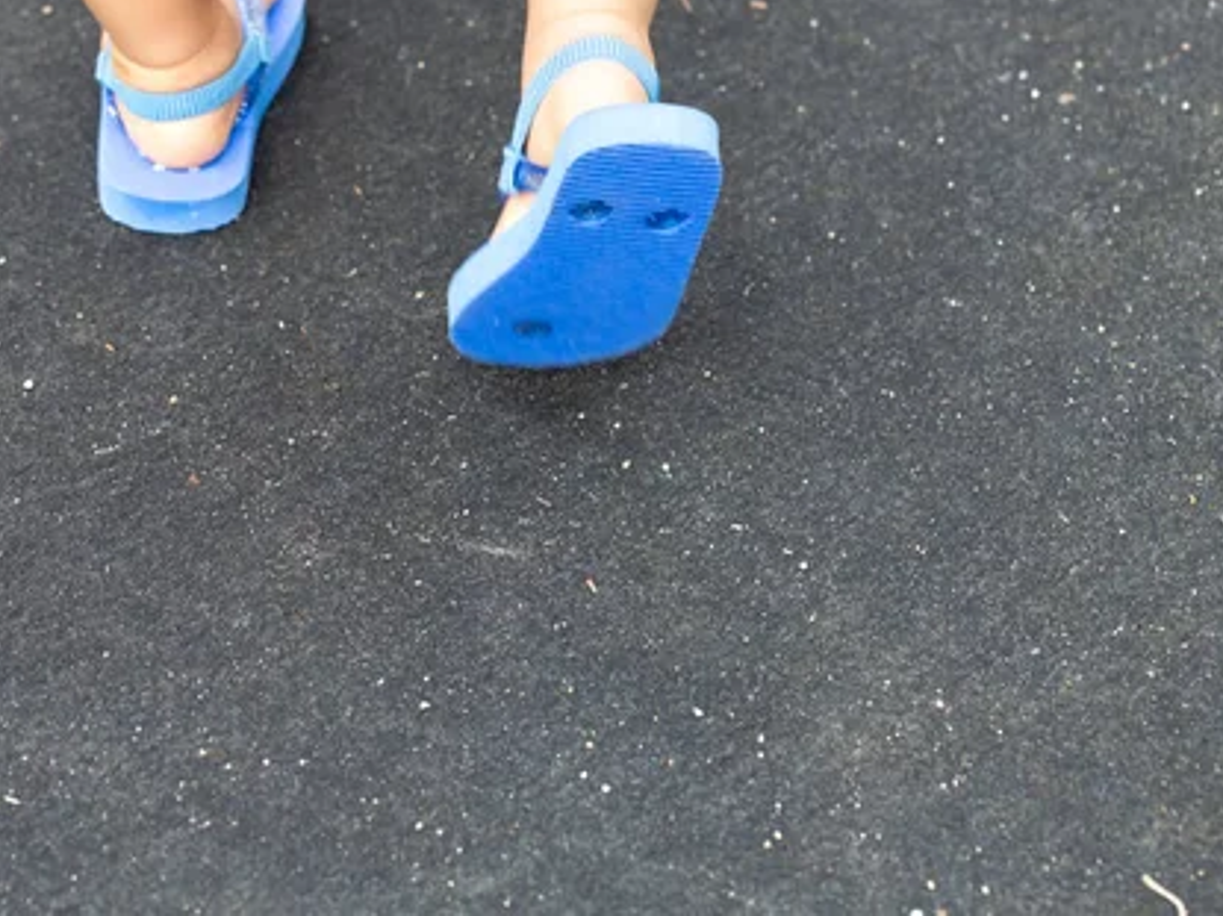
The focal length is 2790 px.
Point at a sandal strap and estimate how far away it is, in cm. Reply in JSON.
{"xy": [219, 83], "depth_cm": 109.6}
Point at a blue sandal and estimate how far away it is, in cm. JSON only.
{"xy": [590, 228], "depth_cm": 91.9}
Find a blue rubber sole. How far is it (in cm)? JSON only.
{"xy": [219, 175], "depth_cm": 110.2}
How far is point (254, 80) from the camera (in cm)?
112.9
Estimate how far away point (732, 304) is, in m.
1.08
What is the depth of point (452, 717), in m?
0.98
